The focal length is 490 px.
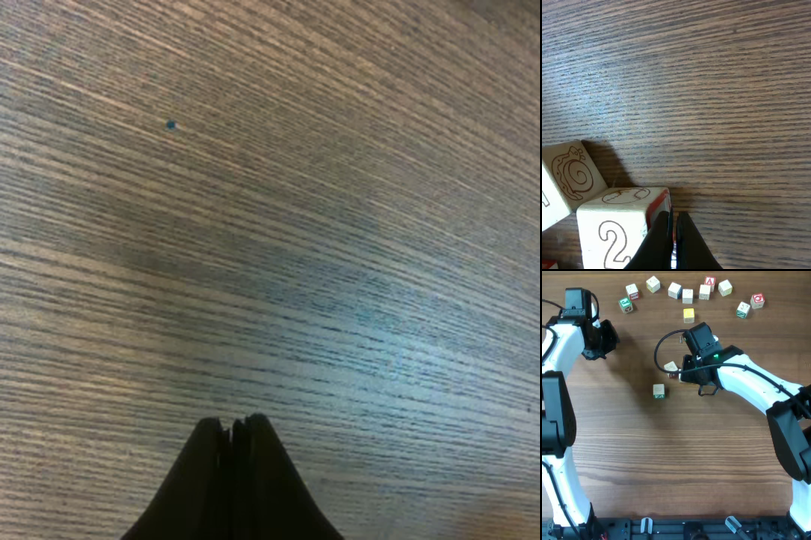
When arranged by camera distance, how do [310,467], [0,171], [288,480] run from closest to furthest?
1. [288,480]
2. [0,171]
3. [310,467]

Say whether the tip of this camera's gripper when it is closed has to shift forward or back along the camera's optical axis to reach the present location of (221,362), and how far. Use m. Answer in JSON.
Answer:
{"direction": "forward", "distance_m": 0.028}

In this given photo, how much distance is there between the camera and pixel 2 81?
0.304 ft

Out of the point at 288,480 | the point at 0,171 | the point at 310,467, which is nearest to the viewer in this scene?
the point at 288,480

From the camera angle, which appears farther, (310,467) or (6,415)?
(310,467)

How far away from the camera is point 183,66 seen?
107 millimetres

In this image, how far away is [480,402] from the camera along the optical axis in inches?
6.53

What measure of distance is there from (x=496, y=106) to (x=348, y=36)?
2.11 inches

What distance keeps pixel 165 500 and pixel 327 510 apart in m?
0.10

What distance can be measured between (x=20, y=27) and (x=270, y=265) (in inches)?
2.95

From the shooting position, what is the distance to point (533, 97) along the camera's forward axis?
0.500ft

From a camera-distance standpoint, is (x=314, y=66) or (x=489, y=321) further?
(x=489, y=321)

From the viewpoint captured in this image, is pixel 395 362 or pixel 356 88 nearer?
pixel 356 88

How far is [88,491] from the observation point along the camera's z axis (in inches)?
4.51

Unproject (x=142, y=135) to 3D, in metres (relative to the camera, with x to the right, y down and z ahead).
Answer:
(-0.028, -0.030, 0.106)

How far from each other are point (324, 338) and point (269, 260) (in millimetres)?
28

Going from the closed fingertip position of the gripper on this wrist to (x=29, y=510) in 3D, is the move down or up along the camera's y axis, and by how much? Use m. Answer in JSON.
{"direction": "down", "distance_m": 0.022}

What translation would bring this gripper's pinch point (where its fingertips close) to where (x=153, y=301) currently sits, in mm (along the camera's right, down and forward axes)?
(-20, -27, 18)

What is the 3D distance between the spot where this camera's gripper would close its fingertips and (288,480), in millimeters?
29

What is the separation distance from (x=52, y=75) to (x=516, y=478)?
196mm

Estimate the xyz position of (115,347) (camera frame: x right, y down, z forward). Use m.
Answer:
(-0.036, 0.018, 0.111)

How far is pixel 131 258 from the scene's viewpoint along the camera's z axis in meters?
0.11

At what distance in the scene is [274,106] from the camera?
0.12 meters

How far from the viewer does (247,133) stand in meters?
0.12

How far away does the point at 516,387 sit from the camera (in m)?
0.17

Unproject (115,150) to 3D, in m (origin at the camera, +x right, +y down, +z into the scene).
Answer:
(-0.034, -0.026, 0.104)

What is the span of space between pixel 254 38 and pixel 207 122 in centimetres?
2.2
